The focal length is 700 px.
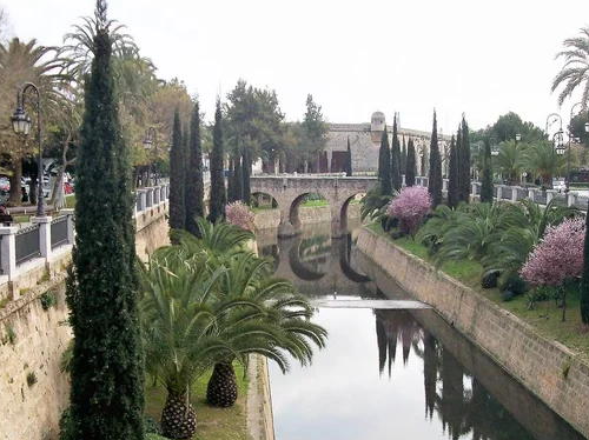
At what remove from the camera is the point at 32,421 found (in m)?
9.15

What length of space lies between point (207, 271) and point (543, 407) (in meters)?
8.23

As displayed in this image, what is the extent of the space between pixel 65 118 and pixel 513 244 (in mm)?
15333

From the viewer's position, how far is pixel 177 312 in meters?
11.0

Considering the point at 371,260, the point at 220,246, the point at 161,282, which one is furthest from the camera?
the point at 371,260

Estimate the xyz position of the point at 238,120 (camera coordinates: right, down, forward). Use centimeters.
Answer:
(-523, -932, 6573)

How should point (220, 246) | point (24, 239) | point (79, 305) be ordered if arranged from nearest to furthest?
point (79, 305)
point (24, 239)
point (220, 246)

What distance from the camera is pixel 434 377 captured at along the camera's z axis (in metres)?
19.4

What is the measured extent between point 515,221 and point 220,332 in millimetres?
13993

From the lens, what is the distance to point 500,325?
19.3m

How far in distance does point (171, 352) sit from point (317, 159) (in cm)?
6388

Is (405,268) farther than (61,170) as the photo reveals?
Yes

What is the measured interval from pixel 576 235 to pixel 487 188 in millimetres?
13775

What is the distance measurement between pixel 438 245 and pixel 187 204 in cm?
1069

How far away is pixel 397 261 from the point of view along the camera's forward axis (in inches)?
1300

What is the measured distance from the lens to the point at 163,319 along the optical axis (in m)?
10.9

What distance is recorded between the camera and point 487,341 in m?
20.1

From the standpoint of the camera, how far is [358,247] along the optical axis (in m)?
44.6

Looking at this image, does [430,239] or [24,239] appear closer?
[24,239]

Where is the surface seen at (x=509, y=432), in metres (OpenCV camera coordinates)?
(4.68, 4.63, 15.22)

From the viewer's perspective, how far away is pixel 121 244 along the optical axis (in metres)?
8.22

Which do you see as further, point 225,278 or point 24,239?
point 225,278

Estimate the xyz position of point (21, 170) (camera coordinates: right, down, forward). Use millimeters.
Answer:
(-10383, -1908, 26902)
